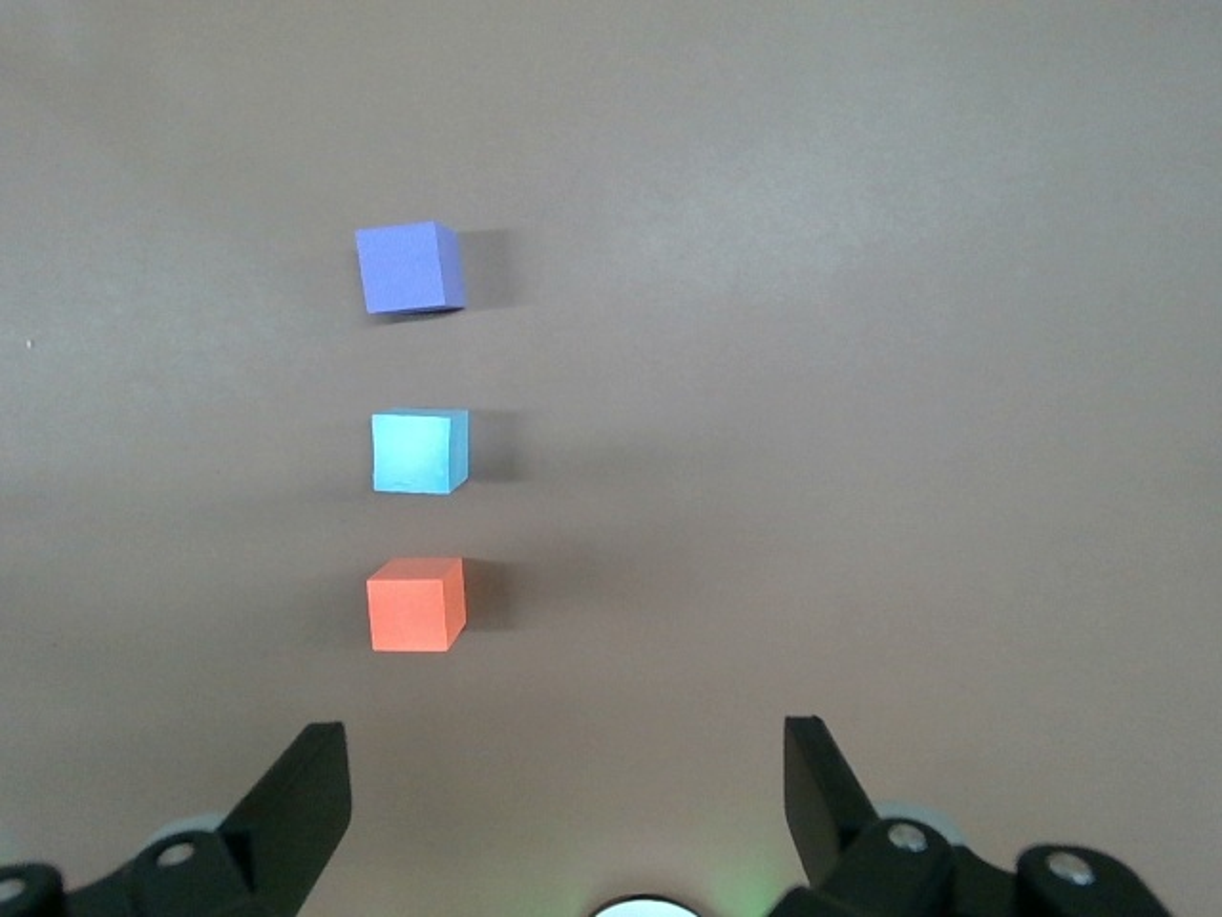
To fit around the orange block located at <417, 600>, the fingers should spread 77 mm.
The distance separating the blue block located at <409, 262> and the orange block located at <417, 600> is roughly 260 mm.
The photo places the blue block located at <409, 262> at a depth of 538 mm.
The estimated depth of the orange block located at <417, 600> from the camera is 586 mm.
